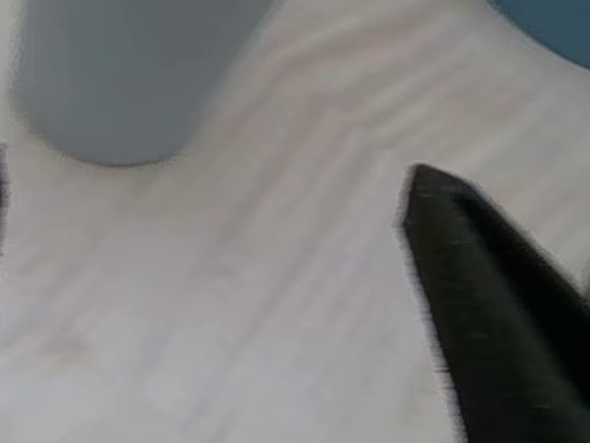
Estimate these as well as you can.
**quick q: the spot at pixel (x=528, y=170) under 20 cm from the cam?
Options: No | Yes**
No

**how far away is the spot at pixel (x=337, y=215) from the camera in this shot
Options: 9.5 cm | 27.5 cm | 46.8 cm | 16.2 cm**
27.5 cm

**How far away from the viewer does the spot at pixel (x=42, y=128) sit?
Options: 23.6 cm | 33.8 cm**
23.6 cm

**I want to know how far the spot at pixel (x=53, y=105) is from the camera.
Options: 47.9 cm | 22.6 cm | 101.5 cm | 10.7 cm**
22.6 cm

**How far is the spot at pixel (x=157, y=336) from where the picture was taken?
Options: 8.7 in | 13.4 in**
8.7 in

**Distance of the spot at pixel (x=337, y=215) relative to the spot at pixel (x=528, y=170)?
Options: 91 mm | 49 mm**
91 mm

